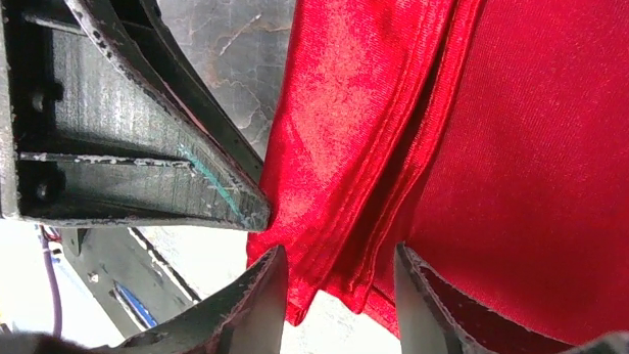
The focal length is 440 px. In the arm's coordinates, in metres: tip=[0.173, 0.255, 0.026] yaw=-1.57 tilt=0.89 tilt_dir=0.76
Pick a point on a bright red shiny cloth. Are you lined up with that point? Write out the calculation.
Bright red shiny cloth: pixel (532, 132)
Spot straight below the gripper: (360, 246)
Error right in the image ≈ 0.052 m
Error up in the image ≈ 0.044 m
Image right, in the arm's axes = (cos(yaw), sin(yaw)) = (cos(-1.57), sin(-1.57)) = (0.001, -1.000)
Image up, in the arm's axes = (-sin(yaw), cos(yaw)) = (1.000, 0.001)
Move = error right × image right + error up × image up = 0.052 × (0.001, -1.000) + 0.044 × (1.000, 0.001) = (0.044, -0.052) m
Goal = tip + move = (0.173, 0.255) + (0.044, -0.052) = (0.217, 0.203) m
Length of the move = √(0.044² + (-0.052)²) = 0.068 m
Lined up (within 0.02 m)? 0.068 ≥ 0.02, so no
